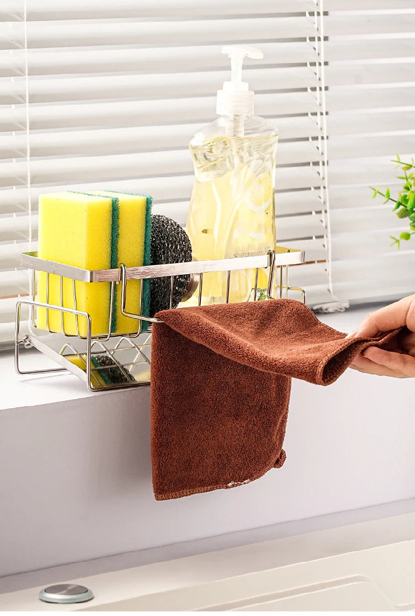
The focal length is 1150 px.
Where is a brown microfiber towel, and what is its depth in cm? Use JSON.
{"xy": [234, 388], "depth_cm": 88.4}
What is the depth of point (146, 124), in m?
1.031
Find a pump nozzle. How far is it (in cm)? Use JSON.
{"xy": [236, 87], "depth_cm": 90.9}
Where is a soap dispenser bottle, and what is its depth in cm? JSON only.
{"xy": [234, 187], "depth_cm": 92.7}
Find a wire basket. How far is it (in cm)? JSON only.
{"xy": [135, 345], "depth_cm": 95.9}
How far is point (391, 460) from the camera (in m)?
1.004
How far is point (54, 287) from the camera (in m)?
0.892
